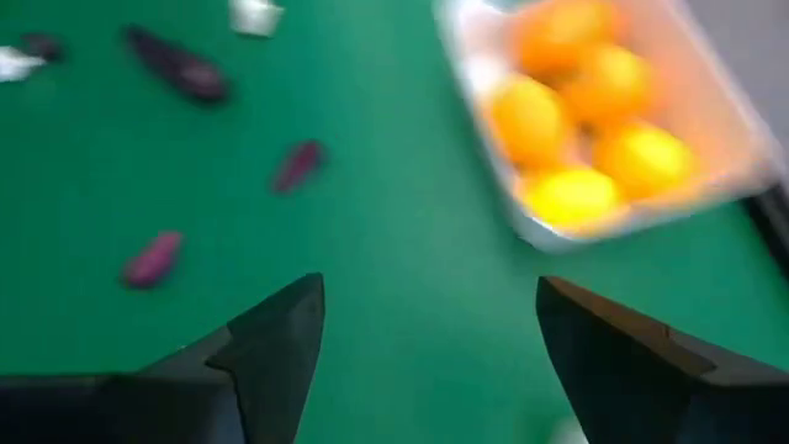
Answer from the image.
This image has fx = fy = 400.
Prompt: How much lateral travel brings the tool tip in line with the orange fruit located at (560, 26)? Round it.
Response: 0.11 m to the right or so.

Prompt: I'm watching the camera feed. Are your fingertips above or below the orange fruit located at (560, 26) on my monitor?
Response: In the 2D image, the fingertips are below the orange fruit located at (560, 26).

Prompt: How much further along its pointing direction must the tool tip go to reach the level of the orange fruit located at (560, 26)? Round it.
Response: About 0.23 m along the axis.

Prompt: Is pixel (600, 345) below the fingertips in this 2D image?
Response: Yes.

